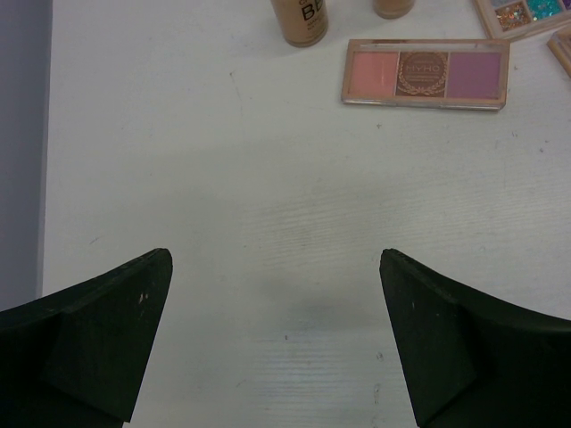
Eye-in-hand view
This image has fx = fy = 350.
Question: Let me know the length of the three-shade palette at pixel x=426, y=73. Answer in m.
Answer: That's around 0.104 m.

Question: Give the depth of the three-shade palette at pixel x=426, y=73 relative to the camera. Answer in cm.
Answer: Roughly 23.5 cm.

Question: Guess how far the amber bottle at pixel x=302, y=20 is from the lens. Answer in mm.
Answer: Estimated at 237 mm.

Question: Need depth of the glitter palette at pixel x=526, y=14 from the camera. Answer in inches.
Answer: 8.9 in, roughly.

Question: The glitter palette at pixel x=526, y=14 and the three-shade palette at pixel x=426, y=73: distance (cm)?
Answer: The distance is about 7.3 cm.

